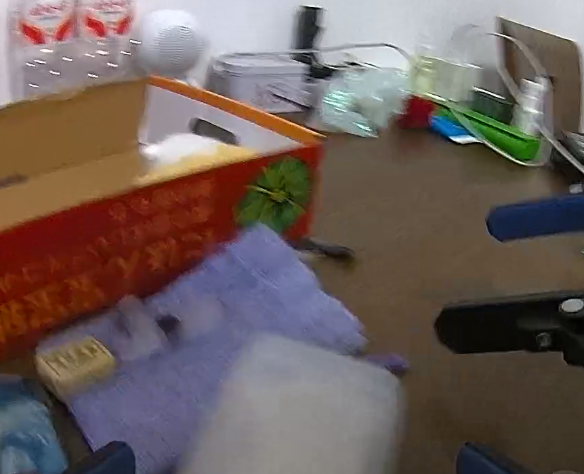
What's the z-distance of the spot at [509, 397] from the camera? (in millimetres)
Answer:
Maybe 231mm.
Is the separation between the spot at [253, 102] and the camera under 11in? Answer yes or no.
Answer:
No
